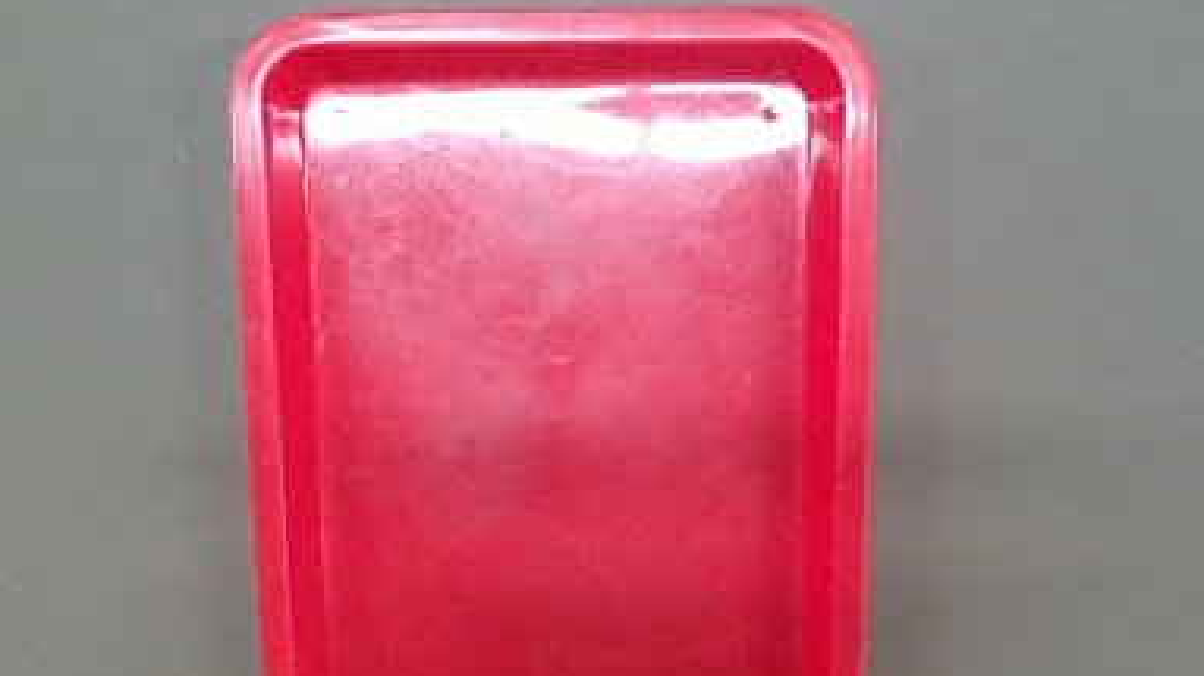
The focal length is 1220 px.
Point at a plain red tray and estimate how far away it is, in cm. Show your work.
Position in the image: (554, 249)
Edge pixels: (249, 401), (869, 393)
Size in the image = √((869 − 249)² + (401 − 393)²) = 620 px
Real size ≈ 26.3 cm
Distance from the camera = focal length × real size / size in the image = 1220 × 26.3 / 620 = 51.8 cm
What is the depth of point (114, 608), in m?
0.564
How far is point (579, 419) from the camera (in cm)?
54.7
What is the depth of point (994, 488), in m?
0.553
